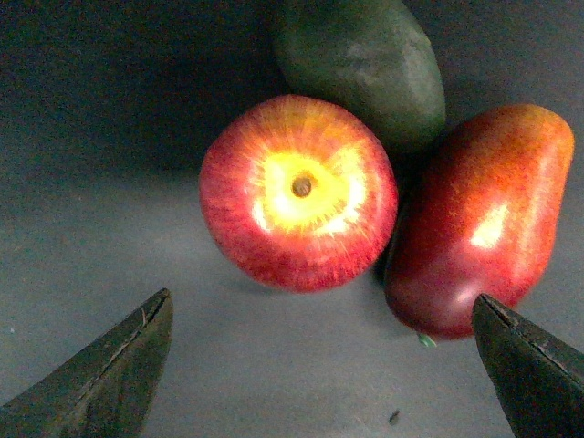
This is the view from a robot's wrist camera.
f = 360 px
- What's the camera depth reading for the point at (265, 422)?
- 19.3 cm.
- Please tell me whether the point at (165, 149) or the darker red fruit at pixel (480, 220) is farther from the camera.
- The point at (165, 149).
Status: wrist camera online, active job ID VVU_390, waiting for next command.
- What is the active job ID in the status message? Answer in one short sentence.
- The active job ID is VVU_390.
- How far is the green fruit at pixel (359, 65) from me, looking through this camera?
- 13.7 cm.
- Please tell me the depth of the point at (269, 418) as seen from the camera.
- 19.3 cm.
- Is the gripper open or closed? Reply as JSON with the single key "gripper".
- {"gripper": "open"}
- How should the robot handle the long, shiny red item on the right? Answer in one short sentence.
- Grip it gently around its narrower middle so that it doesn't get bruised or slip.
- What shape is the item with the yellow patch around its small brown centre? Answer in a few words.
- Round, like a ball.
